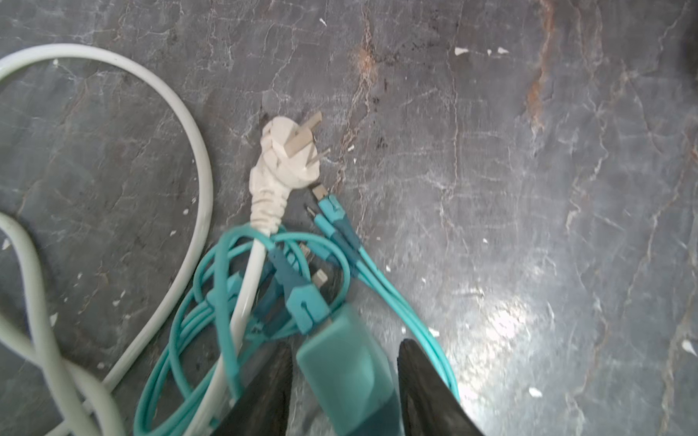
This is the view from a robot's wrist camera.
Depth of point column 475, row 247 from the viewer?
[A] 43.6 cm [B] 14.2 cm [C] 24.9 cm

B

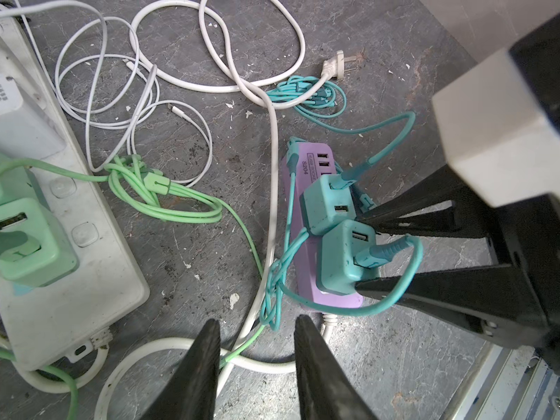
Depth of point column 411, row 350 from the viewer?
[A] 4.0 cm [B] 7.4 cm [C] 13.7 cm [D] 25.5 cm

D

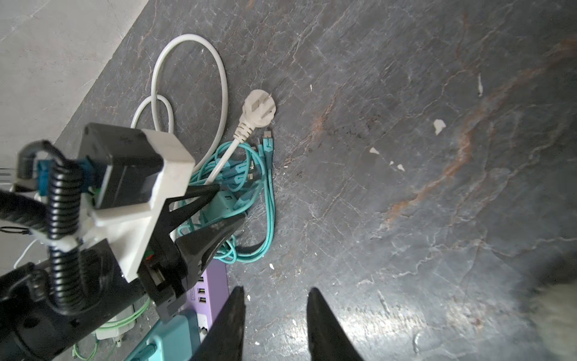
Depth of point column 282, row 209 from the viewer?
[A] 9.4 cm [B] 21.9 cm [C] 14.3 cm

B

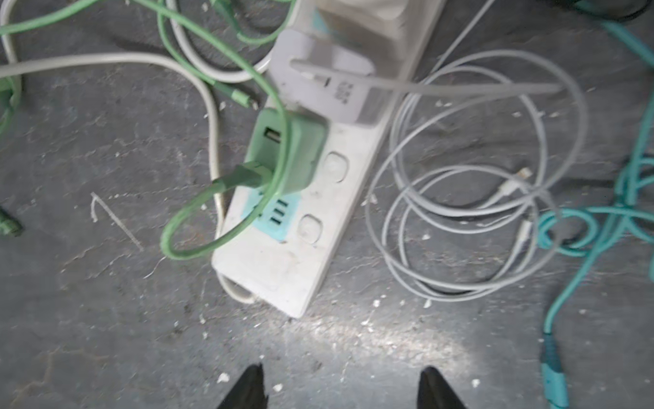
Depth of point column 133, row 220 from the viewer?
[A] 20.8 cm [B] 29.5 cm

B

